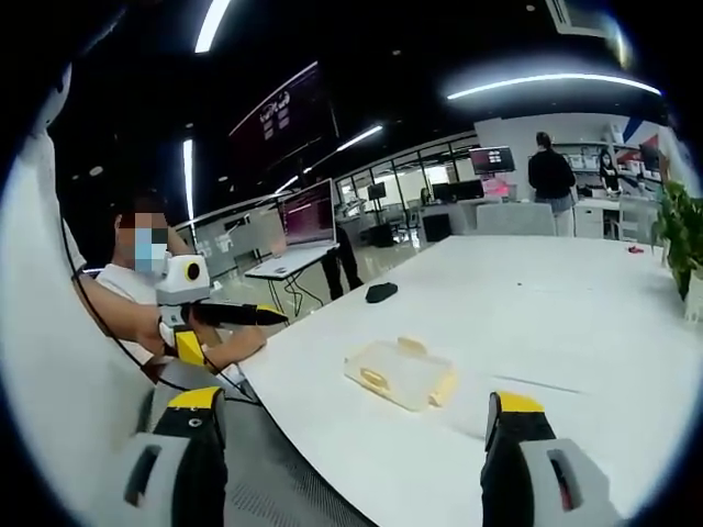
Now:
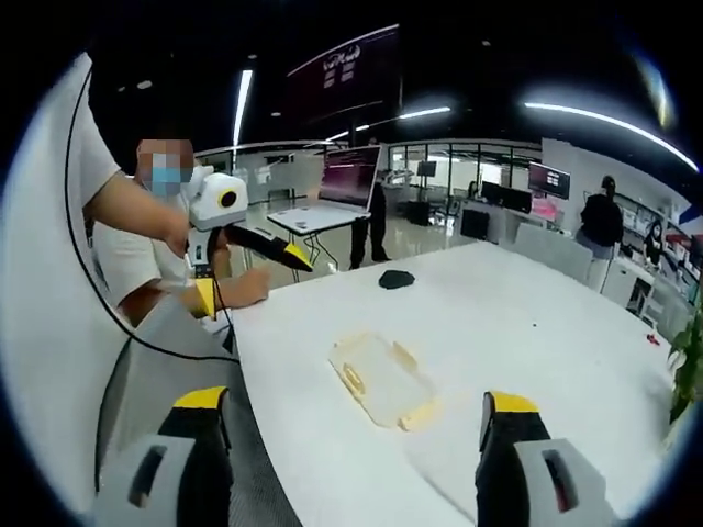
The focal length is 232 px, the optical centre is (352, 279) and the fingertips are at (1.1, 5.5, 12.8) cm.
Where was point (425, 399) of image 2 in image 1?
[444, 372]
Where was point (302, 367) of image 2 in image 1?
[322, 388]
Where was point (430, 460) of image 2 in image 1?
[471, 421]
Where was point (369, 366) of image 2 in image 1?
[383, 364]
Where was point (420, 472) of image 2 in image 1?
[464, 433]
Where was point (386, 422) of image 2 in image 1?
[418, 406]
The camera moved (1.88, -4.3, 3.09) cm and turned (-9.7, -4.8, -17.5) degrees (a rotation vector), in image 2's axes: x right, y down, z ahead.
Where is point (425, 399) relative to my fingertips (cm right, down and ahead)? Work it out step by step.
Same point in image 1: (444, 372)
Lens distortion: large, but it mostly cancels out here
With the camera's turn undone = (444, 372) rotated by (9.7, 4.8, 17.5) degrees = (435, 357)
Parallax in y = 357 - 399 = -42 px
Pixels from centre = 357 - 279 = 78 px
Depth = (focal length · move down - pixels from centre · move ahead) / parallax = (232 · (-4.3) - 78 · 3.09) / (-42) = (-997.6 - 241.02) / (-42) = -1238.62 / (-42) = 29.5 cm
Right of the camera ≈ 10.7 cm
Down from the camera ≈ 17.5 cm
Offset = (right, down, depth) - fingertips = (10.7, 17.5, 29.5) - (1.1, 5.5, 12.8) = (9.6, 12.0, 16.7) cm
Between the fingers? no
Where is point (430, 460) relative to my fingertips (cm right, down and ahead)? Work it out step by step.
Same point in image 1: (471, 421)
Lens distortion: too large to triangulate
Depth ≈ 20.6 cm
Right of the camera ≈ 9.4 cm
Down from the camera ≈ 22.0 cm
Offset = (right, down, depth) - fingertips = (9.4, 22.0, 20.6) - (1.1, 5.5, 12.8) = (8.3, 16.5, 7.8) cm
Between the fingers? no
